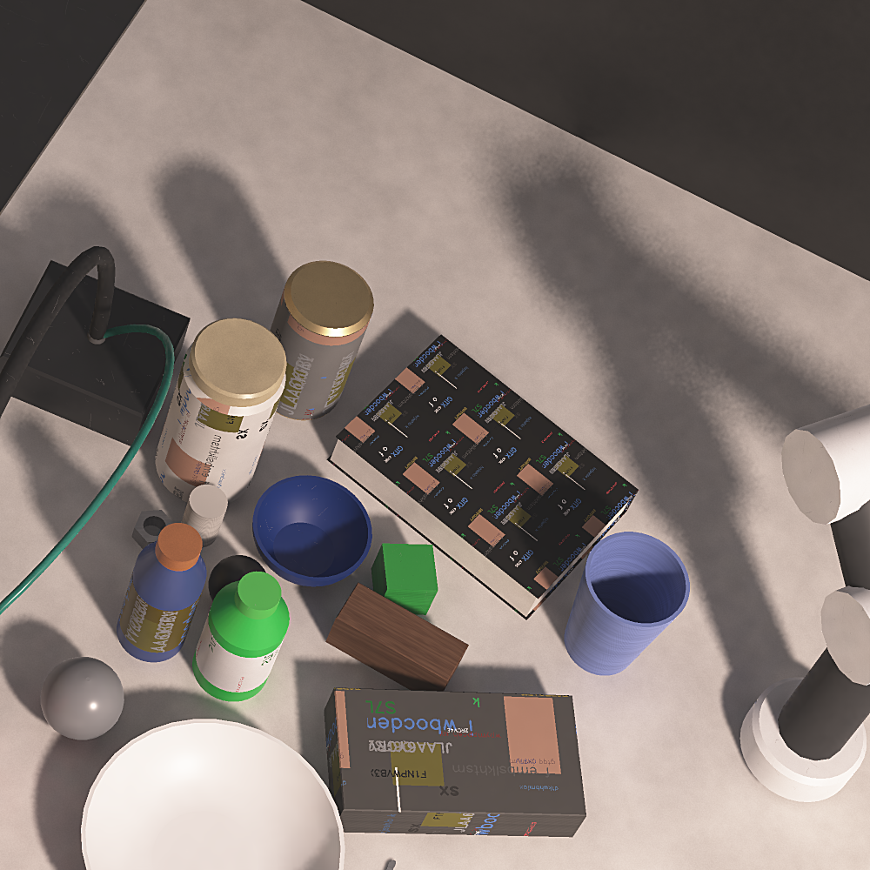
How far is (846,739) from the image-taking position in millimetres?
2091

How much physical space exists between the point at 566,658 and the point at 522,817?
156 millimetres

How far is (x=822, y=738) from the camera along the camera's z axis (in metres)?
2.075

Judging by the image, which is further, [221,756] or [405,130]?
[405,130]

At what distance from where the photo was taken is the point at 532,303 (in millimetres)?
2305

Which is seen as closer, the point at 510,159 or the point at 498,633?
the point at 498,633

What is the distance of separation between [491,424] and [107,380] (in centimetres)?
29.0

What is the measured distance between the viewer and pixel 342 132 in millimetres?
2350

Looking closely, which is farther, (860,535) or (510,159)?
(510,159)

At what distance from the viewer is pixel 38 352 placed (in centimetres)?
211.9

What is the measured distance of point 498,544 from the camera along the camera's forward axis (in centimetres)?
213.9

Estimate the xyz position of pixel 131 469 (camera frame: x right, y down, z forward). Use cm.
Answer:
(-22.1, 2.5, 213.9)

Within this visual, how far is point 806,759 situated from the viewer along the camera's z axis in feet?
6.896

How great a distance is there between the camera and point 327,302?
2107 millimetres

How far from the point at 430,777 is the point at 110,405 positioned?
35.7 cm

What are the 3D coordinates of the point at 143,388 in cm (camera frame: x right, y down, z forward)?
(-21.1, -3.4, 212.4)

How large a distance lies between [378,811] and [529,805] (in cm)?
10.8
